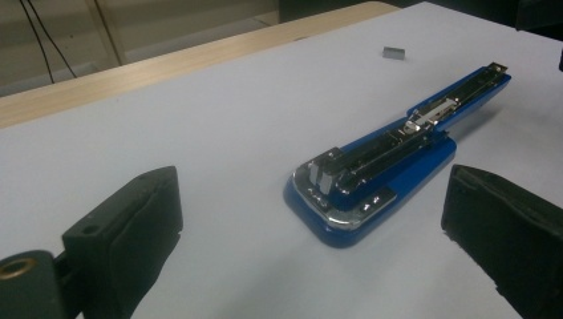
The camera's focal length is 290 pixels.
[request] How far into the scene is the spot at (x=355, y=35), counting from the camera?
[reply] 37.9 centimeters
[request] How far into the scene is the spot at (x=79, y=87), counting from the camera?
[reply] 31.1 centimeters
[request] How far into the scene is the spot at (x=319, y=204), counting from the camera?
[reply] 16.4 centimeters
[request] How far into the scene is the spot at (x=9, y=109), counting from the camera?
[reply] 27.6 centimeters
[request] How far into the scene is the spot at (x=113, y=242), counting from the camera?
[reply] 6.1 centimeters
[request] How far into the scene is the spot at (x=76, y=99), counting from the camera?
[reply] 29.5 centimeters
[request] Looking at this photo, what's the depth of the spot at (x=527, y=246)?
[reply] 6.5 centimeters
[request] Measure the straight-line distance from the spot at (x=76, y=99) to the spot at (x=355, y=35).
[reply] 33.6 centimeters
